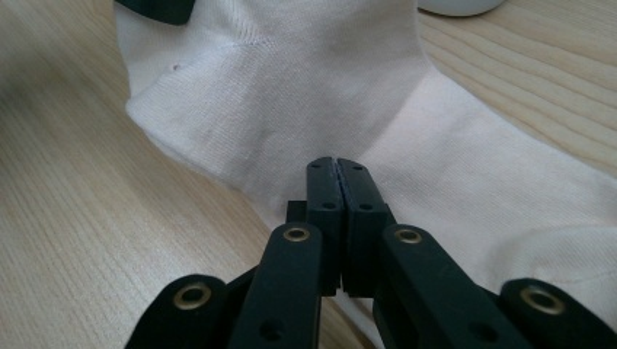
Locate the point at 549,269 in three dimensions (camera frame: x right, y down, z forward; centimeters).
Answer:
(6.5, 2.6, 8.5)

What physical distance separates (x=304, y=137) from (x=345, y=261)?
4.2 centimetres

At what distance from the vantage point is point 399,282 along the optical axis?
6.1 cm

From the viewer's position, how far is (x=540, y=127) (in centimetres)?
12.0

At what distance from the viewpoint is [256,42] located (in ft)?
0.270

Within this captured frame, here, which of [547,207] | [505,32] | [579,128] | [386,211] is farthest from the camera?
[505,32]

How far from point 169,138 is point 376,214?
0.183 ft

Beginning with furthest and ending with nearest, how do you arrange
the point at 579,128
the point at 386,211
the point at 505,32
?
the point at 505,32 → the point at 579,128 → the point at 386,211

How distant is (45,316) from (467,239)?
0.449 feet

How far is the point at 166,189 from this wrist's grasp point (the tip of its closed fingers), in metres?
0.065

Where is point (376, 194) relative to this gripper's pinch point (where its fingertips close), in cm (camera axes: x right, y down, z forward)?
(0.8, -0.2, -3.3)

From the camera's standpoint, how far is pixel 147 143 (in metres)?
0.135

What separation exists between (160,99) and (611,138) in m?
0.155

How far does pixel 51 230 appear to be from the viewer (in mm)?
119

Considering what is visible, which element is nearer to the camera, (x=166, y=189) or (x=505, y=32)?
(x=166, y=189)

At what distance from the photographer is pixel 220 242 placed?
0.364ft

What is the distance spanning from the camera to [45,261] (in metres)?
0.113

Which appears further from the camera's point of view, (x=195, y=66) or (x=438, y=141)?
(x=438, y=141)

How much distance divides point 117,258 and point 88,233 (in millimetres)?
17

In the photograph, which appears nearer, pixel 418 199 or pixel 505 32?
pixel 418 199

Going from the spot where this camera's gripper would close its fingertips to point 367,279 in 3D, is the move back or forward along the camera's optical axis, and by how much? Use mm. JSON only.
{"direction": "back", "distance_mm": 37}

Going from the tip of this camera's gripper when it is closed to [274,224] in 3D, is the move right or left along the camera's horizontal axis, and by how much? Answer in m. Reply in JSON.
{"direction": "left", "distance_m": 0.019}

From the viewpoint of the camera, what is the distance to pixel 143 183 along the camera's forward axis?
0.412 ft

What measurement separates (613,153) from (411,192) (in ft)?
0.262

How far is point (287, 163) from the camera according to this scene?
0.328ft

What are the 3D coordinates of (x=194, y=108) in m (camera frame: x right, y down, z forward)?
(-0.030, -0.017, 0.082)

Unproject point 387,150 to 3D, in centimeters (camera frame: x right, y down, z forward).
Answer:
(2.7, -0.8, 10.6)
